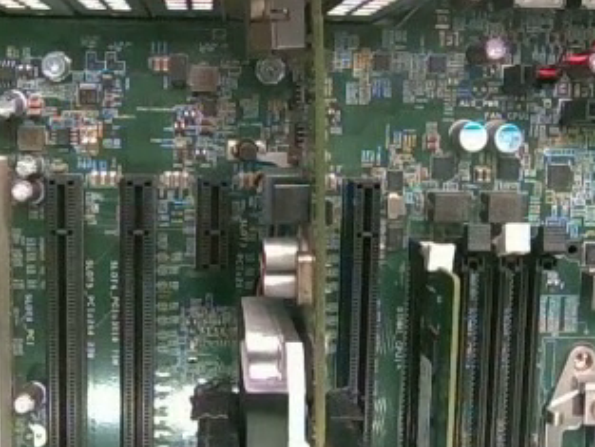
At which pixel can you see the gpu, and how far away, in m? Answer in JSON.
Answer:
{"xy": [272, 409], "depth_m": 0.135}

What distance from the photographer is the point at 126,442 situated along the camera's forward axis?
214mm

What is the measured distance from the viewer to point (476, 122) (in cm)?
21.4

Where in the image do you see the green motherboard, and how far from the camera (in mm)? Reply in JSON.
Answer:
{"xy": [105, 84], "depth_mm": 199}

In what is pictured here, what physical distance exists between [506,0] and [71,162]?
12.6 centimetres

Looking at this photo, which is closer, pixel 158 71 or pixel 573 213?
pixel 158 71

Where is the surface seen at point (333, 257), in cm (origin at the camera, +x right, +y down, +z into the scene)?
(1.0, 0.9, 21.3)

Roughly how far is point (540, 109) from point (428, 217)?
44 millimetres

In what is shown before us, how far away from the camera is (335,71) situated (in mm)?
207

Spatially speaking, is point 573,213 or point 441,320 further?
point 573,213

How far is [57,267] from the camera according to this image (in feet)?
0.668

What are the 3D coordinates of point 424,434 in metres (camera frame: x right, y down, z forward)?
(0.036, 0.060, 0.221)

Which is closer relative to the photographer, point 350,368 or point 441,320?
point 441,320

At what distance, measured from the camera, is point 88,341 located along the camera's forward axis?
0.685ft

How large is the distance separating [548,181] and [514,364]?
5.3 cm

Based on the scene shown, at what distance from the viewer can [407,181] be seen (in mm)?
214

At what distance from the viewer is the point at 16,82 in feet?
0.645

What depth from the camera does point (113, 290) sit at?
20.8 cm

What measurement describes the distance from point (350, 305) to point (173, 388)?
0.055 meters
